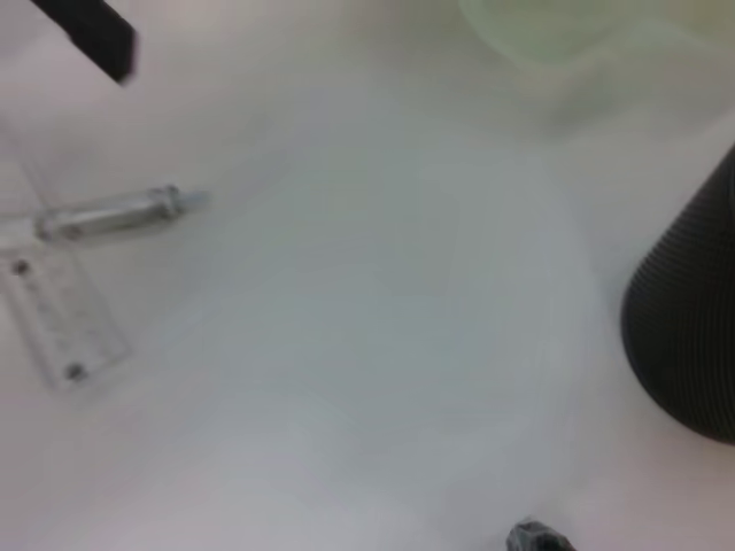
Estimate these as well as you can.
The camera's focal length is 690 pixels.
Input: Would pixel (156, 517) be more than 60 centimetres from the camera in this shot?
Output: no
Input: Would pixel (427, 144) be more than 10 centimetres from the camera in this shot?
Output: yes
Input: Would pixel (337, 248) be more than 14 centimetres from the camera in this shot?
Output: yes
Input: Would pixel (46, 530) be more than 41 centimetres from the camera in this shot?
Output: no
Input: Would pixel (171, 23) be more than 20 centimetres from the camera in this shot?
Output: yes
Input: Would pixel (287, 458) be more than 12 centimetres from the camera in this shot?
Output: yes
